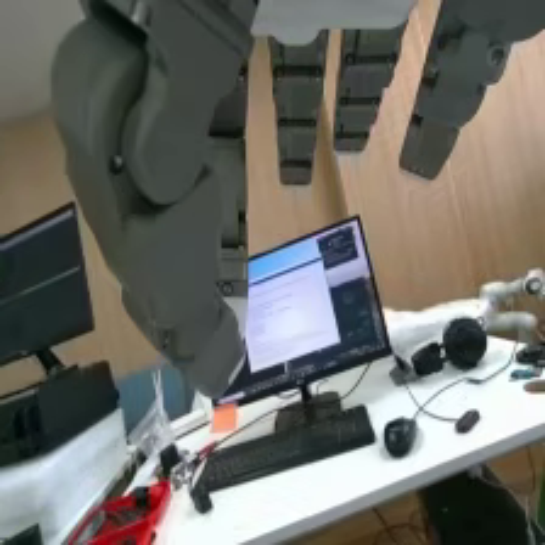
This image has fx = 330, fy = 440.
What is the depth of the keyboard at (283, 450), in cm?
79.0
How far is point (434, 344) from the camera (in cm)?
101.7
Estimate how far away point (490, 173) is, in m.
2.714
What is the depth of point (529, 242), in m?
2.715
